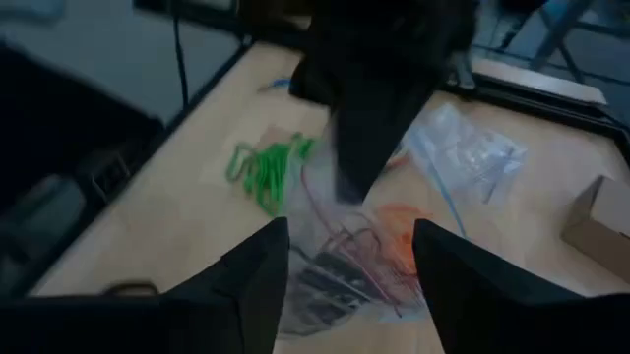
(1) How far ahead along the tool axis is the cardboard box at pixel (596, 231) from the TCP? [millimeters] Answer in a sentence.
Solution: Projected onto the approach axis, the distance from the fingertips to the cardboard box comes to 249 millimetres.
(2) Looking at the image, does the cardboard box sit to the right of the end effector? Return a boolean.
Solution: True
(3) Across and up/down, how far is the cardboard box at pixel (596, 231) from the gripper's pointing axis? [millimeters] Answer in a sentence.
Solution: In the gripper's own frame, pointing the fingers straight at the cardboard box at pixel (596, 231) calls for a shift of 335 millimetres to the right and 145 millimetres down.
